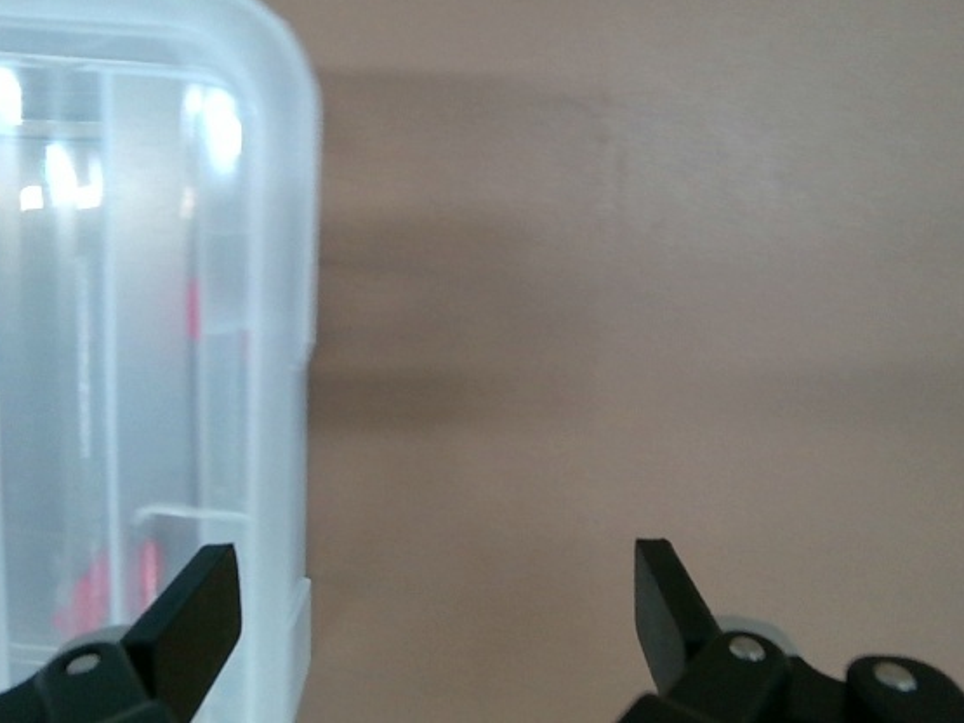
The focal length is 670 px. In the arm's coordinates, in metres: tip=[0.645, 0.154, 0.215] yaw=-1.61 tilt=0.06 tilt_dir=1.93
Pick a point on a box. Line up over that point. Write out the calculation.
Box: pixel (120, 122)
Where the gripper would land: (480, 363)
Offset right in the picture ≈ -0.180 m
Offset up in the picture ≈ 0.131 m
Picture right, in the arm's axes = (cos(yaw), sin(yaw)) = (cos(-1.61), sin(-1.61)) = (-0.039, -0.999)
Picture up, in the arm's axes = (-sin(yaw), cos(yaw)) = (0.999, -0.039)
Move = offset right × picture right + offset up × picture up = -0.180 × (-0.039, -0.999) + 0.131 × (0.999, -0.039) = (0.138, 0.175) m
New position = tip + move = (0.645, 0.154) + (0.138, 0.175) = (0.783, 0.329) m
Length of the move = √(0.138² + 0.175²) = 0.223 m
Lined up before moving (within 0.02 m)? 0.223 ≥ 0.02, so no
